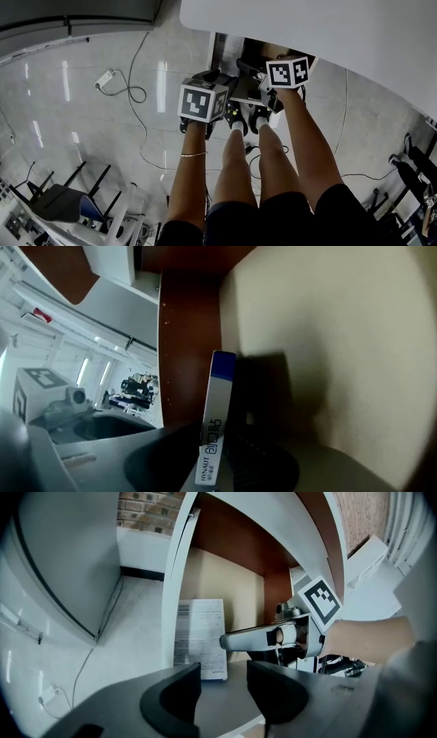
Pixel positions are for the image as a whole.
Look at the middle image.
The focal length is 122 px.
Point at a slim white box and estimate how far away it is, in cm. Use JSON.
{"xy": [219, 396], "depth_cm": 10.5}
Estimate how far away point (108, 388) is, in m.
2.906
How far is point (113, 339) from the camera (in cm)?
40.9
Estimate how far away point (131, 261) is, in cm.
10.3
